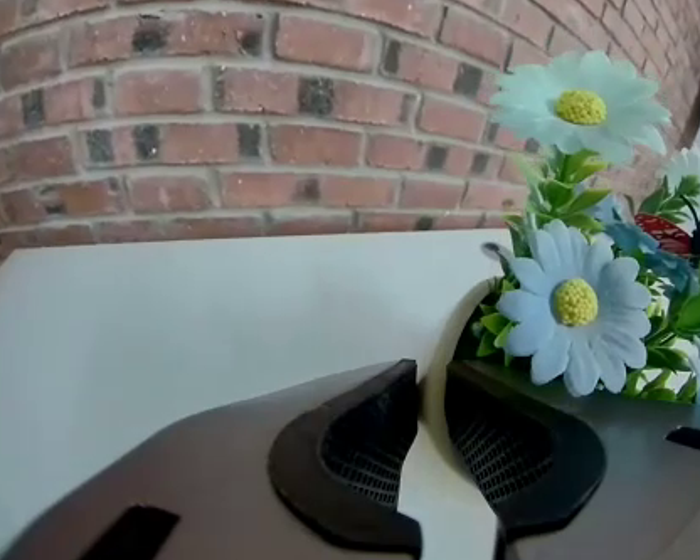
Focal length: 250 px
Report the depth value at the point at [384, 387]. I need it in mm. No need to be exact. Number only.
Answer: 88
Camera-to-daisies located at [574, 305] range (mm)? No need to be exact. Number only.
Answer: 77
What is the Euclidean distance between the point at [409, 248] and the daisies located at [574, 305] (mm)? No need to be exact. Number only.
Answer: 275
How far off is the point at [535, 56] from whoever took this picture (mm)? No need to be exact. Number only.
Answer: 218
Depth of the point at [365, 241] from the viewer (mm)? No need to be exact. Number only.
Answer: 348
Which is farther away in this picture, the point at [409, 248] or the point at [482, 217]?
Answer: point at [482, 217]
Compute the norm of the vector from the point at [594, 41] to the point at [482, 217]. I need it in mm. No need to be exact. Number only.
Answer: 412
